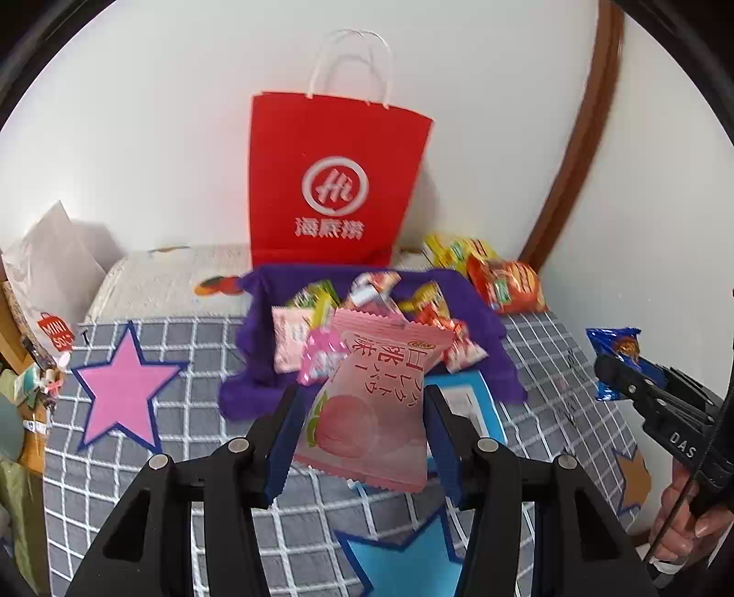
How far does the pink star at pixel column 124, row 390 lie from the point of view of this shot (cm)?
23.4 cm.
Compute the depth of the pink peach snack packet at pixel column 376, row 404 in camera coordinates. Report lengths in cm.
10.4 cm.
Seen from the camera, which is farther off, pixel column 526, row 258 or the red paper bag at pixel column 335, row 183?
Pixel column 526, row 258.
